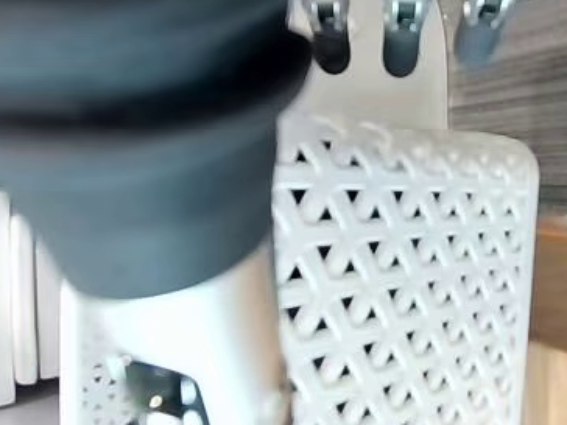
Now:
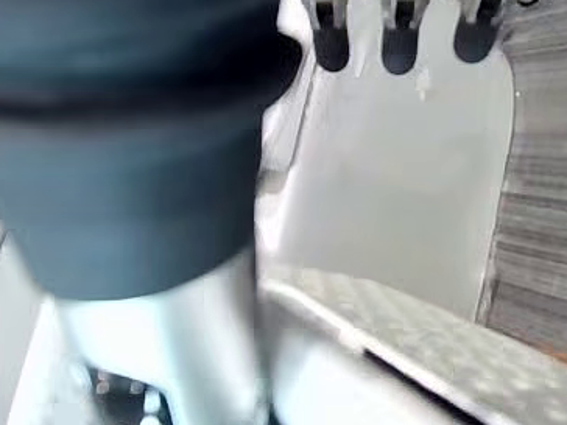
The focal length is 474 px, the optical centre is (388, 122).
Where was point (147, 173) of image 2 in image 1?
on the gripper
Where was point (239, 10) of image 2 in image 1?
on the gripper
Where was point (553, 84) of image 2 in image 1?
hidden
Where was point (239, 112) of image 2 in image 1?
on the gripper
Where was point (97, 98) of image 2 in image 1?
on the gripper
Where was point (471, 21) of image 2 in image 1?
on the gripper
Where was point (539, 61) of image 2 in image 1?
out of view
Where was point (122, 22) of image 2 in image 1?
on the gripper
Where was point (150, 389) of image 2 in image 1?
on the gripper
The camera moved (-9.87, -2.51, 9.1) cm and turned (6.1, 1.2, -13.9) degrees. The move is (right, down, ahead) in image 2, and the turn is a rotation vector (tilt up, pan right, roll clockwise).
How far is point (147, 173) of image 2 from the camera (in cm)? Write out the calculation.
Same point in image 1: it moves with the camera, so can't triangulate
Depth by eye ≈ 6.0 cm
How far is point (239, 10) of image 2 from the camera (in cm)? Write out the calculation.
Same point in image 1: it moves with the camera, so can't triangulate
Depth by eye ≈ 5.3 cm
